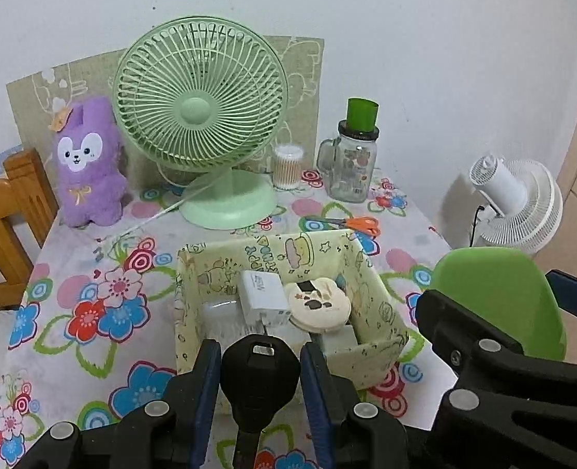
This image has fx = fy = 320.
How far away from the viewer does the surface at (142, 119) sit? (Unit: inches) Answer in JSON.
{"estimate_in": 13.4}

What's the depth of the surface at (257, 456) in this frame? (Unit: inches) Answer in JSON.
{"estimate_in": 9.6}

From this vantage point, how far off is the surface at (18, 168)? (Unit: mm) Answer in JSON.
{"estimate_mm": 427}

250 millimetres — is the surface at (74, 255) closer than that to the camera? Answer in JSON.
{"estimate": false}

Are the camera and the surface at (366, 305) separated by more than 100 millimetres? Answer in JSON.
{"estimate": true}

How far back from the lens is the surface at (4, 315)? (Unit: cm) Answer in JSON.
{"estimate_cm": 39.4}

